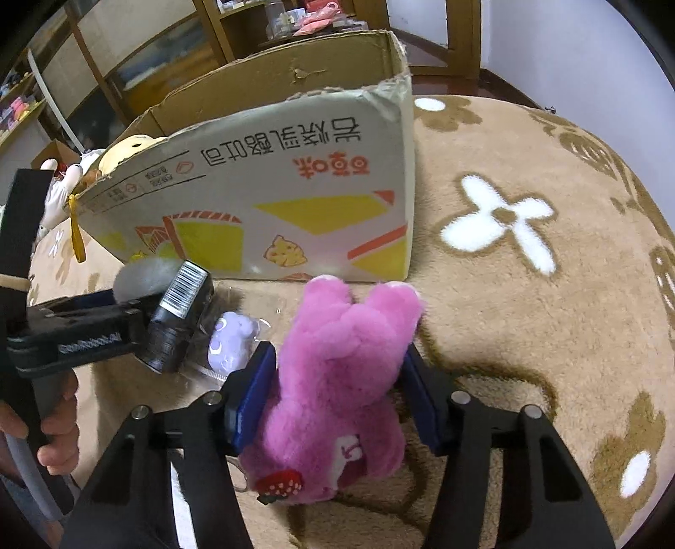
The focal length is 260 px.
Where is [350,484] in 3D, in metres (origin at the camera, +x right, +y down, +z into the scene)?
(0.006, 0.086, 0.085)

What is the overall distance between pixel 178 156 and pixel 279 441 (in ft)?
0.363

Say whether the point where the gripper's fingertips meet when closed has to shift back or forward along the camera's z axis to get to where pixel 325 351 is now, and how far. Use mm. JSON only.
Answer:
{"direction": "back", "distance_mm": 36}

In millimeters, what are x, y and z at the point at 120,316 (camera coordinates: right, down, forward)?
(-107, 18, 95)

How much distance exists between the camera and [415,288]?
5.60 inches

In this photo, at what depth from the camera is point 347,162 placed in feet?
0.256

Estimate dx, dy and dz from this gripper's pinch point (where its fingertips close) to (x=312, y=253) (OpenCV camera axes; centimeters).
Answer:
(-1.3, -5.0, 0.0)

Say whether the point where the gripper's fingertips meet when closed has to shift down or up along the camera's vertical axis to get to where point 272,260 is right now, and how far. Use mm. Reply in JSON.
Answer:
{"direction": "up", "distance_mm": 47}

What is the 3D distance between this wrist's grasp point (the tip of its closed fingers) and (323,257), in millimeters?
49

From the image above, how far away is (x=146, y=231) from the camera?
0.414ft

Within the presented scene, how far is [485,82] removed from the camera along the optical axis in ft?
4.031

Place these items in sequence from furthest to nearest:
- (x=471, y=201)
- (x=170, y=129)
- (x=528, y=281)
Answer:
(x=170, y=129), (x=471, y=201), (x=528, y=281)

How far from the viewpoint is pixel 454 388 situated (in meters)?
0.078

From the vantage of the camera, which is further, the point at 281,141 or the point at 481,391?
the point at 481,391

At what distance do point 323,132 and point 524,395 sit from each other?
145mm

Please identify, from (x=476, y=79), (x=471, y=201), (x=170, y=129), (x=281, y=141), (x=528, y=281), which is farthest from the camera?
(x=476, y=79)

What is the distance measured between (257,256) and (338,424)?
0.096 metres

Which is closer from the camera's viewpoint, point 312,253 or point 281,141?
point 281,141

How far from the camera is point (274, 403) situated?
0.303 feet

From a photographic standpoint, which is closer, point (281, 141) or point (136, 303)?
point (281, 141)

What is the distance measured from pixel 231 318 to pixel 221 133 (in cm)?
11.0

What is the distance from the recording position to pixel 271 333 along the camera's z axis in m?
0.148

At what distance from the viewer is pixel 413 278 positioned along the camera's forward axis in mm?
146

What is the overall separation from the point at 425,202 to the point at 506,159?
0.328 ft

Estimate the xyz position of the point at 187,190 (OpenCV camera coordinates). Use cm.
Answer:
(-6.3, -3.8, 9.4)

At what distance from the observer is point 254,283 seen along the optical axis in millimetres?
167

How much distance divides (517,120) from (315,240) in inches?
11.29
